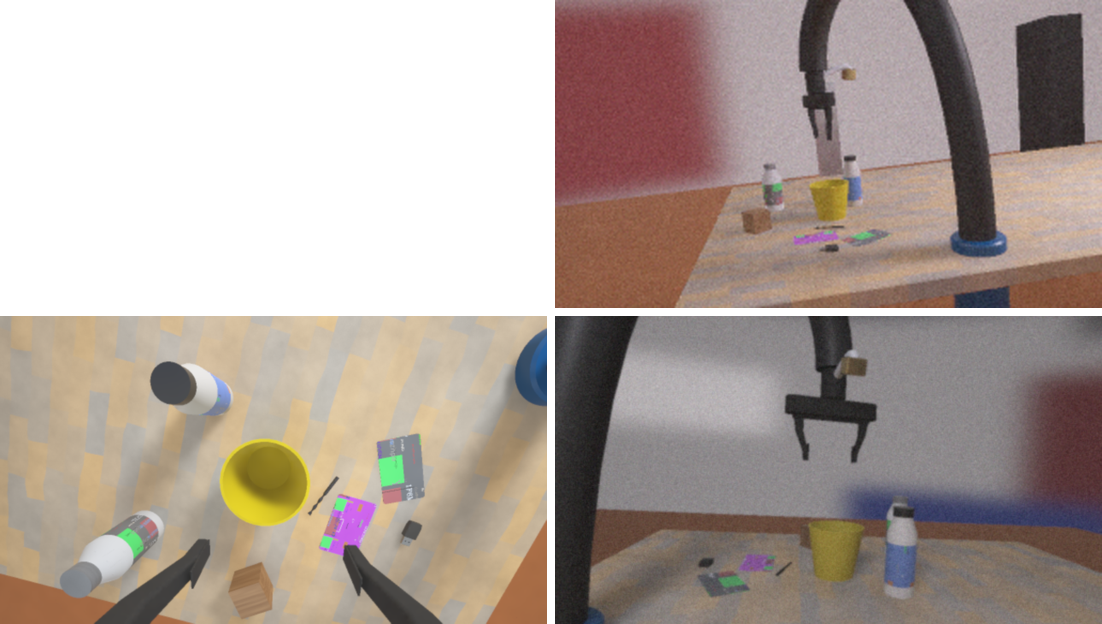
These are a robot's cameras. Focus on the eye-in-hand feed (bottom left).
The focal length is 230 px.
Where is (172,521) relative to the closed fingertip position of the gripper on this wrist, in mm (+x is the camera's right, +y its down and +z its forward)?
(-145, 28, 198)

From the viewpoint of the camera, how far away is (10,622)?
4.174 feet

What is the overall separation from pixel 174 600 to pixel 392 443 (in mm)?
388

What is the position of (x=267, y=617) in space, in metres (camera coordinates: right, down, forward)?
(-0.009, 0.227, 0.360)

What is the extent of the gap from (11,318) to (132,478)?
0.232m

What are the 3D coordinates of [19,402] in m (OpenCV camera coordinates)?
(-0.326, -0.087, 0.301)

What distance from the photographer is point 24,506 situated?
332mm

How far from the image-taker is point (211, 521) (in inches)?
12.92

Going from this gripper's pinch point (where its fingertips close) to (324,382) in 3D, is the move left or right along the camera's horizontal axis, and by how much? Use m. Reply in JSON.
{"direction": "right", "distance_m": 0.060}

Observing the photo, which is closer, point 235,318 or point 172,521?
point 235,318

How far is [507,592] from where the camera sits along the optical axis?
1137 millimetres

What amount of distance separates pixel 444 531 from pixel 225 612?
34.0cm

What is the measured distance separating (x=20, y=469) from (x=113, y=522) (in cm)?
14.1

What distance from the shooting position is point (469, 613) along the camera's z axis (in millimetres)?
347

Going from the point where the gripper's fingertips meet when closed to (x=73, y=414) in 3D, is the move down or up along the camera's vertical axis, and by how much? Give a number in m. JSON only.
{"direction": "up", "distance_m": 0.117}

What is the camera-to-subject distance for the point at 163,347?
0.281 meters

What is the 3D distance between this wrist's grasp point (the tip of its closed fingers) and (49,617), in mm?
1809

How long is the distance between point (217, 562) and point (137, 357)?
0.289m

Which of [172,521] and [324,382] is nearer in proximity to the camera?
[324,382]

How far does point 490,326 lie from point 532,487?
20.9cm

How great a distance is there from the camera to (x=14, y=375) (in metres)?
0.294

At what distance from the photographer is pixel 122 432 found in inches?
12.01

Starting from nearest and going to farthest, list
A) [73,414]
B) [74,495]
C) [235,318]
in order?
[235,318] → [73,414] → [74,495]

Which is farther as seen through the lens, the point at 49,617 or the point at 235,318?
the point at 49,617

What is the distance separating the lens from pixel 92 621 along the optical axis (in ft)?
4.110

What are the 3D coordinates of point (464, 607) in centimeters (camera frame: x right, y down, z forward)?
(28.2, 20.3, 34.5)

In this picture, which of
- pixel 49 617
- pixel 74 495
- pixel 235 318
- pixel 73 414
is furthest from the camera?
pixel 49 617
